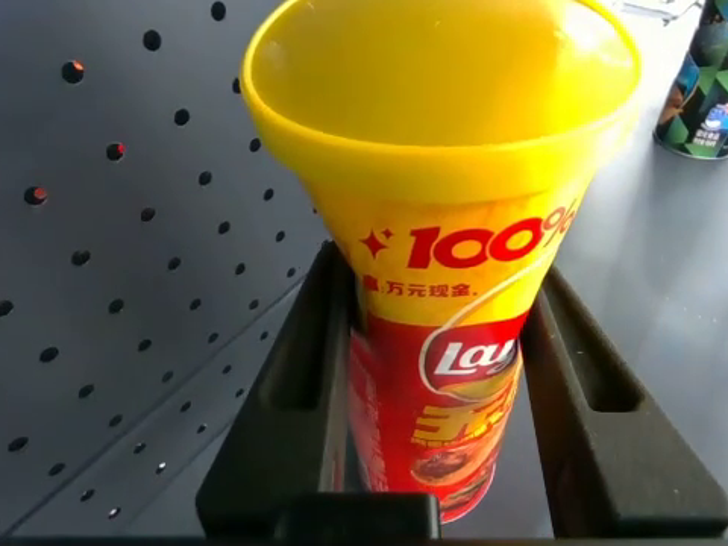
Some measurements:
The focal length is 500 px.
Pixel column 624, row 425 from the held red can at column 440, row 229, distance?

Best guess: 0.040 m.

Pixel column 630, row 269 from pixel column 475, row 314, distance?

Best guess: 0.266 m.

Pixel column 505, row 185 from pixel column 575, row 469, distance?

Best guess: 0.044 m.

Pixel column 120, row 208 from pixel column 630, row 158, distance?

Best guess: 0.364 m.

The held red can at column 440, row 229 is it farther from camera than pixel column 630, row 158?

No.

